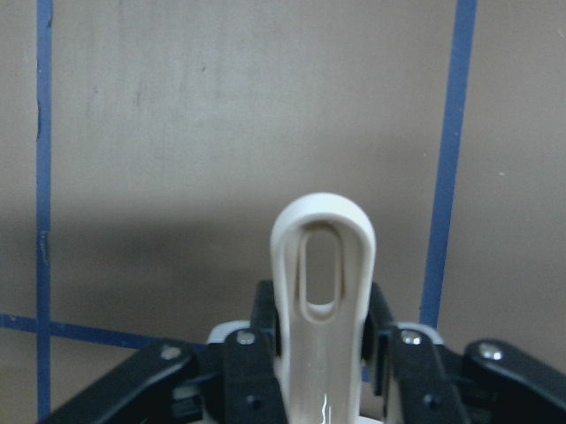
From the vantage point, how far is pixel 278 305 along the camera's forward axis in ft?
0.436

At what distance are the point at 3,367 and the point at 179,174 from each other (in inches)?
7.23

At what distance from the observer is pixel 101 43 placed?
0.835 ft

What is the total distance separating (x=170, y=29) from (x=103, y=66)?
0.050 meters

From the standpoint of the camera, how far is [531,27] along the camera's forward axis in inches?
8.36

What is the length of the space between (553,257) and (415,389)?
17.6 centimetres

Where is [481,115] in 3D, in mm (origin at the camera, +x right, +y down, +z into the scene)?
(104, -51, 219)

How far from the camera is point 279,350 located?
5.23 inches

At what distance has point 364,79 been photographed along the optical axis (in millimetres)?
229

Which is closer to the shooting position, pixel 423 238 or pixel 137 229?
pixel 423 238

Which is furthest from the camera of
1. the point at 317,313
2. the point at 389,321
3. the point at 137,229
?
the point at 137,229

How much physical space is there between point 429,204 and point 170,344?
0.167 m

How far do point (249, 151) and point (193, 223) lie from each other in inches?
2.18

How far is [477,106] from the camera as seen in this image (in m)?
0.219

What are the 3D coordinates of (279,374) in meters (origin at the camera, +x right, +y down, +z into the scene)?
(-0.002, 0.055, 0.136)

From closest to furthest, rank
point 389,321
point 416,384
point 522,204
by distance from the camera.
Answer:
point 416,384
point 389,321
point 522,204

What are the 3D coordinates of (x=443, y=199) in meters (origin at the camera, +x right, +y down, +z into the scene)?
(0.085, -0.006, 0.223)

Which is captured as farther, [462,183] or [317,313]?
[462,183]

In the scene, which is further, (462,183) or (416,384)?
(462,183)

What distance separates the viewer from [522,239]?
0.715 feet

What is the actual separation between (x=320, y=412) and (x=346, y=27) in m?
0.195

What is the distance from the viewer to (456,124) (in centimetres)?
22.1

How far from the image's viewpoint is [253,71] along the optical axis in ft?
0.785
